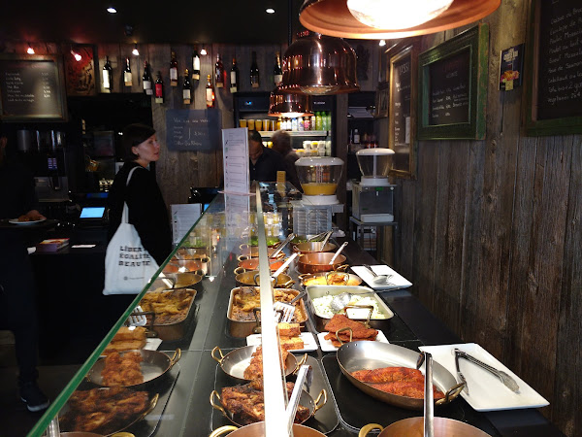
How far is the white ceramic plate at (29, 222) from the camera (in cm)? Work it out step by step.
Edge pixels: (8, 221), (45, 221)
Physical size ≈ 32.0 cm
Size in the image = 45 - 8 = 37 px
Focal length ≈ 430 px
Distance from the camera = focal length · physical size / size in the image = 430 · 32.0 / 37 = 371.9 cm
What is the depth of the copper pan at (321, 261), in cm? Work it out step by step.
Edge pixels: (296, 262), (345, 262)
Physical size ≈ 31.0 cm
Size in the image = 345 - 296 = 49 px
Distance from the camera = focal length · physical size / size in the image = 430 · 31.0 / 49 = 272.0 cm
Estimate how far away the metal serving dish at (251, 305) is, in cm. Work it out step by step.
Edge pixels: (226, 316), (304, 302)
Physical size ≈ 28.7 cm
Size in the image = √((304 - 226)² + (316 - 302)²) = 79 px
Distance from the camera = focal length · physical size / size in the image = 430 · 28.7 / 79 = 156.2 cm
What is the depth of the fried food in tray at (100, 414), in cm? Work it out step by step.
Edge pixels: (61, 410), (149, 409)
Physical size ≈ 17.3 cm
Size in the image = √((149 - 61)² + (410 - 409)²) = 88 px
Distance from the camera = focal length · physical size / size in the image = 430 · 17.3 / 88 = 84.5 cm
